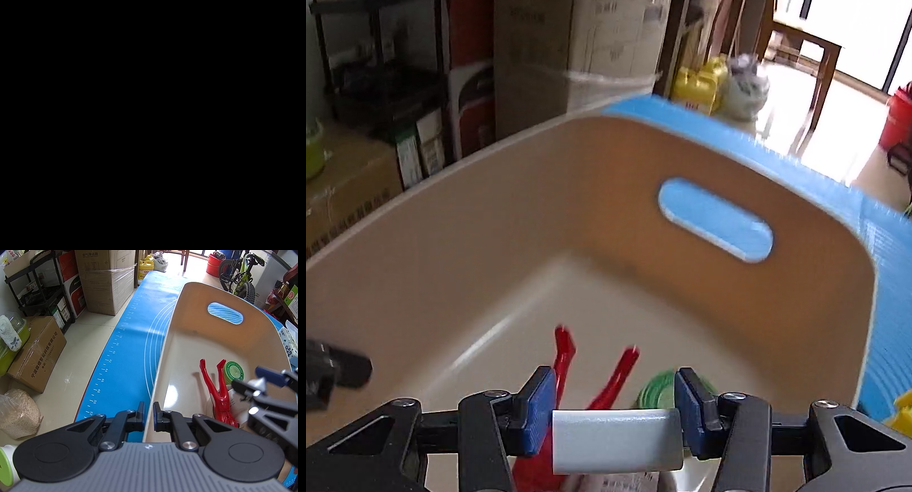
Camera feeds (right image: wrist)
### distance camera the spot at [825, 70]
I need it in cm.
157.4

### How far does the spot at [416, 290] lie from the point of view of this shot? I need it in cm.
21.0

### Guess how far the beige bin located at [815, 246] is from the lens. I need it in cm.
22.3

